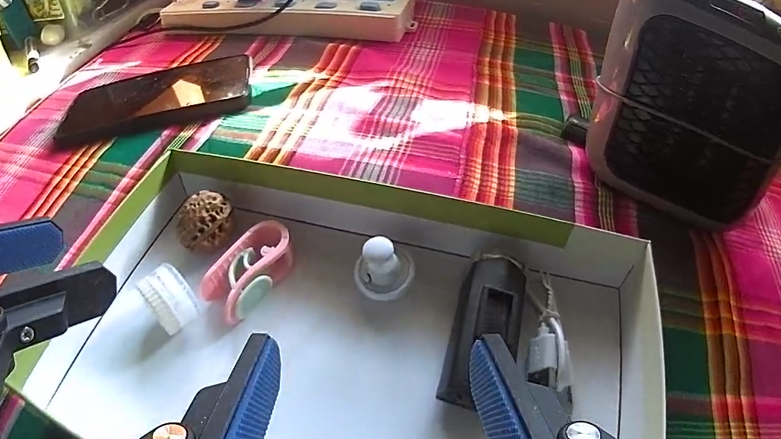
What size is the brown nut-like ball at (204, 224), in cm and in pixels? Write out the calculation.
Real size: about 2.8 cm
Edge pixels: (204, 190), (204, 251)
Apparent size = 251 - 190 = 61 px
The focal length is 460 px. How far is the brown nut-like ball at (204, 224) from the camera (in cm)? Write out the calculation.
Distance from the camera = focal length * real size / apparent size = 460 * 2.8 / 61 = 21.1 cm
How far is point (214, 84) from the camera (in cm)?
31.7
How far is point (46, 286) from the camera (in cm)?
10.9
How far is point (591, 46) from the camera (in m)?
0.392
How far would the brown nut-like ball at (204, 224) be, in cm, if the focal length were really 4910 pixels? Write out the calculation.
Distance from the camera = focal length * real size / apparent size = 4910 * 2.8 / 61 = 225.4 cm
